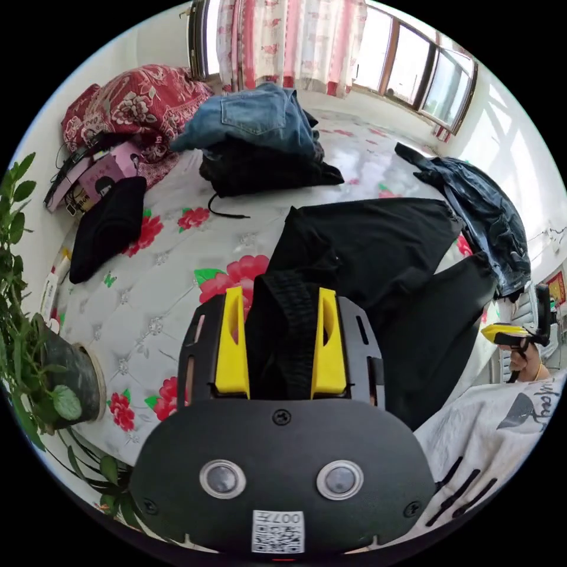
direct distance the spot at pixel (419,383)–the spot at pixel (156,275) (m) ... 0.57
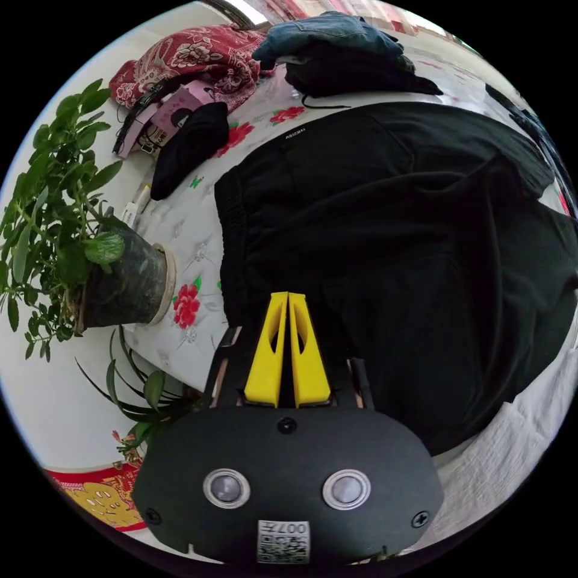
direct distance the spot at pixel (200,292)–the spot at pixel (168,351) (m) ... 0.16
